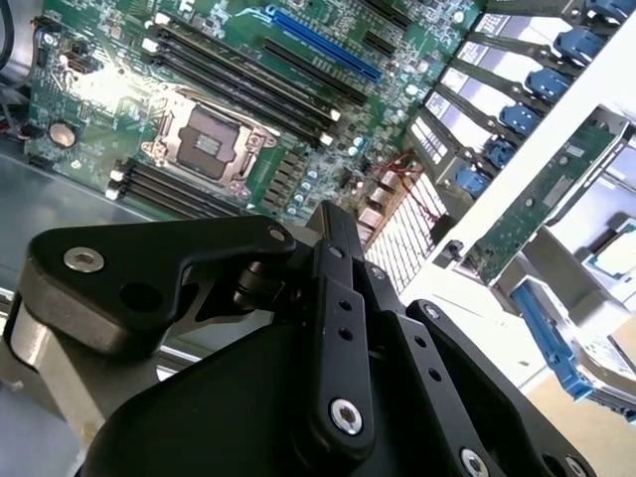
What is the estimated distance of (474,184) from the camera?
22.4 cm

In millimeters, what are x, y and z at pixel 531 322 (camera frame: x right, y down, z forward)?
(199, 79, 362)

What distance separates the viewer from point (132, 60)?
0.305 meters

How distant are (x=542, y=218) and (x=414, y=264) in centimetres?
14.3

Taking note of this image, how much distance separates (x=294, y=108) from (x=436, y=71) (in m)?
0.116

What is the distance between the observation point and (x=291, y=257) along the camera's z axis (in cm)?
11.0

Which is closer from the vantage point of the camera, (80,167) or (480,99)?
(480,99)

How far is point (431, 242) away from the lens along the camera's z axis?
0.231 m

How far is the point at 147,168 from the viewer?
0.348 m

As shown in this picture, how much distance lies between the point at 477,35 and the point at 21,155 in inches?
15.27

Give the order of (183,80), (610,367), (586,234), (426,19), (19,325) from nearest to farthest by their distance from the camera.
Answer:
(19,325) → (426,19) → (183,80) → (610,367) → (586,234)

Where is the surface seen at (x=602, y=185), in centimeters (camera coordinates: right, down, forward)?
(27.4, -5.0, 37.3)

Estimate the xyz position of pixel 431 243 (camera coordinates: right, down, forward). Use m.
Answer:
(0.067, 0.004, 0.230)

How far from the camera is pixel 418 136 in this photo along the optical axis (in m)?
0.296

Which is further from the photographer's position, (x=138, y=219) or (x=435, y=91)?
(x=138, y=219)

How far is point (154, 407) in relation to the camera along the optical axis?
5.7 centimetres

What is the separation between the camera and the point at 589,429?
6.298ft

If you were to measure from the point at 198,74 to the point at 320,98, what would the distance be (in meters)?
0.098

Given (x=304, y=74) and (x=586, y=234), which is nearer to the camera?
(x=304, y=74)

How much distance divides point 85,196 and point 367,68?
0.880ft

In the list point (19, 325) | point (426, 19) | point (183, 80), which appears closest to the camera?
point (19, 325)

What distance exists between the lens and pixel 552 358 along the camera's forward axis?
32.7 centimetres

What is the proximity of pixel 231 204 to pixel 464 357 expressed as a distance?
29.9 cm
